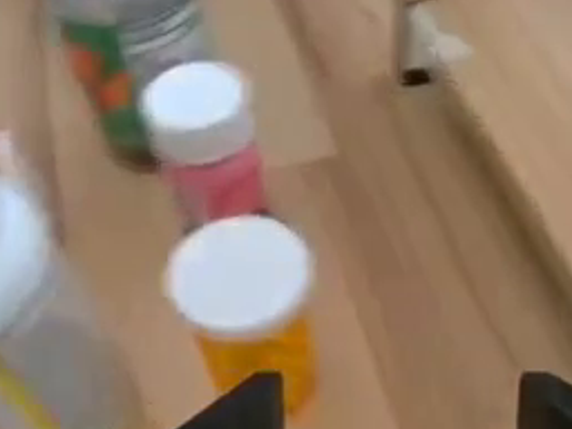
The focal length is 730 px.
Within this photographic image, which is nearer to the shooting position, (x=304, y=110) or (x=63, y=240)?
(x=63, y=240)

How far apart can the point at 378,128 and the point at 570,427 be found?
0.287 metres

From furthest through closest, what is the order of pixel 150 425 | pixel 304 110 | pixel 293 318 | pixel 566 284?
pixel 304 110, pixel 150 425, pixel 566 284, pixel 293 318

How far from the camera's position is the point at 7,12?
46.7 centimetres

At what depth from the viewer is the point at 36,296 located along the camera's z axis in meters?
0.203

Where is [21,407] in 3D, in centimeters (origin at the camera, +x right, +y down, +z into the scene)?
(-7.7, 5.7, 21.5)

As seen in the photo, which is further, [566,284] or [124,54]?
[124,54]

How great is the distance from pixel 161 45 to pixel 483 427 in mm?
198

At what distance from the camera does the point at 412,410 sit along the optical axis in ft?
0.844

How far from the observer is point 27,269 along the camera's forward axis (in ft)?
0.657

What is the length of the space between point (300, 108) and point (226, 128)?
121 millimetres

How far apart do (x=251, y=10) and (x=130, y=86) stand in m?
0.145

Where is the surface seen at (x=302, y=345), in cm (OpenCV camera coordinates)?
(0.6, 4.4, 24.0)

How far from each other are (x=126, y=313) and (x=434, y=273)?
5.04 inches

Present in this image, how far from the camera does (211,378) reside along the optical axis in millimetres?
277

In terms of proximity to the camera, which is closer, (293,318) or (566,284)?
(293,318)

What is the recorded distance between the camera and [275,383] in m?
0.101

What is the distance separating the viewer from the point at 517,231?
30.8 centimetres

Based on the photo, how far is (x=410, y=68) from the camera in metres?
0.381

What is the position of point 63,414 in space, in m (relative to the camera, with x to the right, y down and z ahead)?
(-0.069, 0.063, 0.230)

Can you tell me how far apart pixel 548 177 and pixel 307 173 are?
0.388 feet

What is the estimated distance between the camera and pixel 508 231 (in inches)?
12.14

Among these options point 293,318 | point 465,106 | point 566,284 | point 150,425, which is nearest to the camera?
point 293,318
